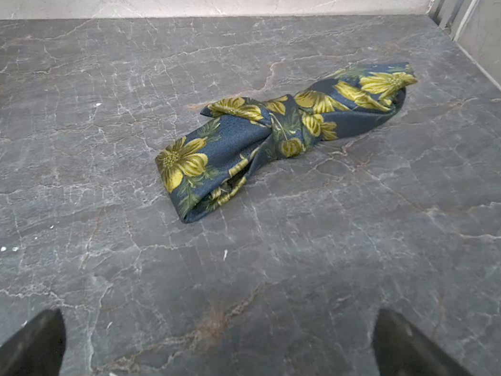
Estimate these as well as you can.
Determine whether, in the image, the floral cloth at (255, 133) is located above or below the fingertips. above
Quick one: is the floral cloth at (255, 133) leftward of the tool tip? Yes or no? no
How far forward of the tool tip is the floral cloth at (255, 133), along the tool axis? about 13.1 cm
